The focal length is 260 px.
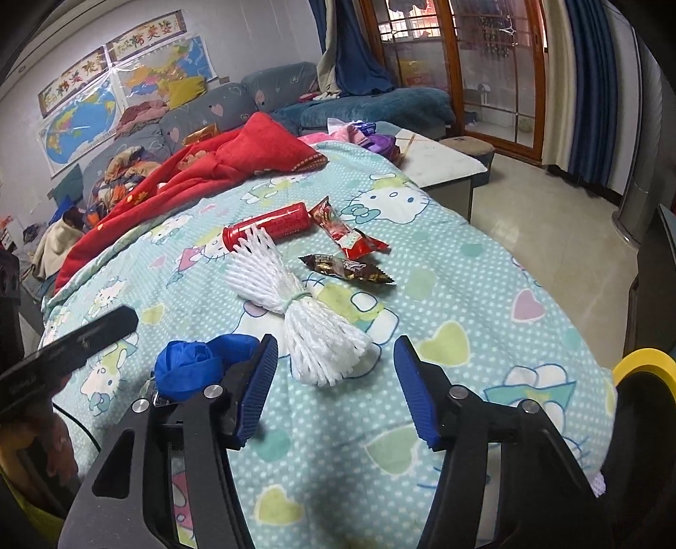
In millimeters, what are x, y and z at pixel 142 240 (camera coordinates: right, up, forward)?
(-369, 70, 389)

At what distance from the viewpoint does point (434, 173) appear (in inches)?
24.25

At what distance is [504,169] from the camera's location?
55.00 inches

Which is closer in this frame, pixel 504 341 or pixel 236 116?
pixel 504 341

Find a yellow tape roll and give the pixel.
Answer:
(642, 362)

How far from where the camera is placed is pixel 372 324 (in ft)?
0.575

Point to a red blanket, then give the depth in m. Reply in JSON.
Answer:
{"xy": [211, 168], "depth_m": 0.415}

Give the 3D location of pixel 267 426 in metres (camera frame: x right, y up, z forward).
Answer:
(-0.042, -0.091, 0.136)

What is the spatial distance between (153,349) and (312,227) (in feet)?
0.687

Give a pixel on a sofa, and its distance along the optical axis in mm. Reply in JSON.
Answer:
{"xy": [220, 110], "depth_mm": 1894}

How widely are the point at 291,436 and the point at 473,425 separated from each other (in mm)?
110

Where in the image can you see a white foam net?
(295, 304)

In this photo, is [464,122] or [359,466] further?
[464,122]

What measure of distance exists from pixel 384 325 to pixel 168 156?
2.424 m

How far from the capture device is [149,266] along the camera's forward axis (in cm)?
31.2

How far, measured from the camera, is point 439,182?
0.597m

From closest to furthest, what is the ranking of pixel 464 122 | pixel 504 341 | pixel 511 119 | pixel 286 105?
1. pixel 504 341
2. pixel 511 119
3. pixel 464 122
4. pixel 286 105

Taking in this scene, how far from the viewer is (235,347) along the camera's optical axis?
15.3 cm

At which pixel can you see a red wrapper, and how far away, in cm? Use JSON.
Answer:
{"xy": [347, 235], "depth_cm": 22.9}

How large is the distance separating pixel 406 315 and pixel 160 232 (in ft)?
1.441

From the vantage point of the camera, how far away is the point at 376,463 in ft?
0.358

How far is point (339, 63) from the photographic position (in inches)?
68.29

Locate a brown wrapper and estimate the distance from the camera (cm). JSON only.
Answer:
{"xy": [347, 268], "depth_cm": 19.7}
